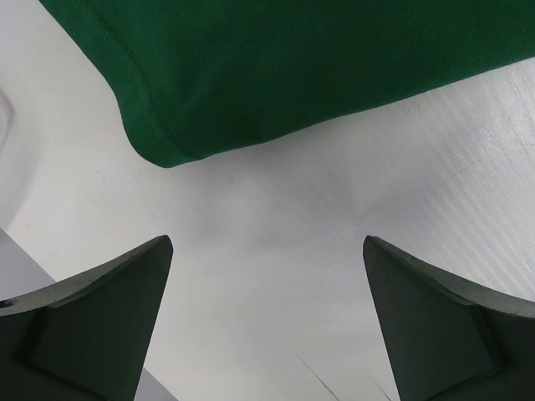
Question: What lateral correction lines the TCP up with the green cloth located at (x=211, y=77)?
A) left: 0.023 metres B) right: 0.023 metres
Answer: A

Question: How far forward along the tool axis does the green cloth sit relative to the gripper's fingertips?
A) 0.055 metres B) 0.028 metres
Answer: A

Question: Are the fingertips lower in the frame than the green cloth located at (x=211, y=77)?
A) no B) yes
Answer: B

